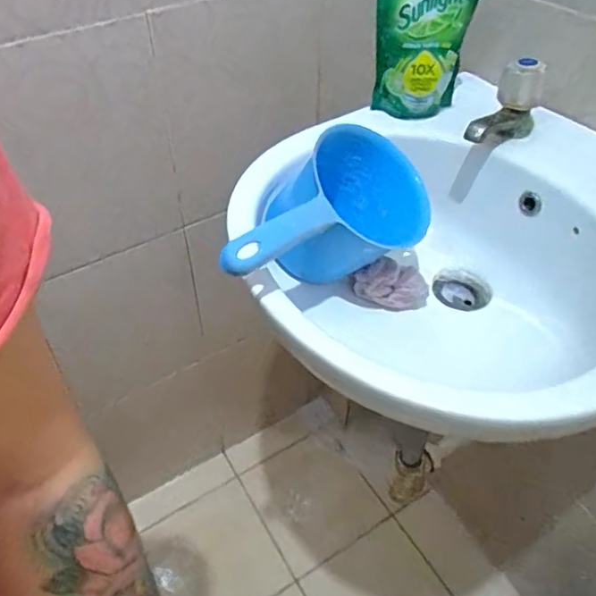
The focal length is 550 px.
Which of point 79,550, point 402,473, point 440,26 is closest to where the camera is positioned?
point 79,550

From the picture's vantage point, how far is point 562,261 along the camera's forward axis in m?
0.558

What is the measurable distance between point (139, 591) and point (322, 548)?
3.066 ft

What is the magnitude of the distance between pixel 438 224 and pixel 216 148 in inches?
12.93

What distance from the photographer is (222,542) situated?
1192 millimetres

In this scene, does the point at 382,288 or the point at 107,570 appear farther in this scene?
the point at 382,288

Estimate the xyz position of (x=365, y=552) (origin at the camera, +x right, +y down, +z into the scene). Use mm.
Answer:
(135, 518, 1200)

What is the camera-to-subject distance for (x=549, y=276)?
570 mm

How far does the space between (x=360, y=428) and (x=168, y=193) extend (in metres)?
0.814

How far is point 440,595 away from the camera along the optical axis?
1144 millimetres

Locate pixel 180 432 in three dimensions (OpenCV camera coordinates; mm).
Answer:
(-270, 300, 1268)

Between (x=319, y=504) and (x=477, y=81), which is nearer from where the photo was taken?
(x=477, y=81)

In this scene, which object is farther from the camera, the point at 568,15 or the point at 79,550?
the point at 568,15

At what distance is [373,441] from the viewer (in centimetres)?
133.7

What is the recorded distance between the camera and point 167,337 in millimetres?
888

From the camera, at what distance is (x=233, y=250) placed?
1.347ft

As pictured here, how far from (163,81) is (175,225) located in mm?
223

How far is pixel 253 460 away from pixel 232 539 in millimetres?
170

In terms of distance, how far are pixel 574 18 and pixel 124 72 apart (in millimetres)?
508

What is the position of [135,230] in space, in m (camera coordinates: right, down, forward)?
(-0.241, -0.102, 0.786)

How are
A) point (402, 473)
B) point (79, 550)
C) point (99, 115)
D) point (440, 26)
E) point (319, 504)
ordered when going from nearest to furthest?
point (79, 550) → point (440, 26) → point (99, 115) → point (402, 473) → point (319, 504)

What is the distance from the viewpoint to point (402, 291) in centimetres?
57.5

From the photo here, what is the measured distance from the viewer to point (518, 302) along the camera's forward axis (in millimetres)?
593
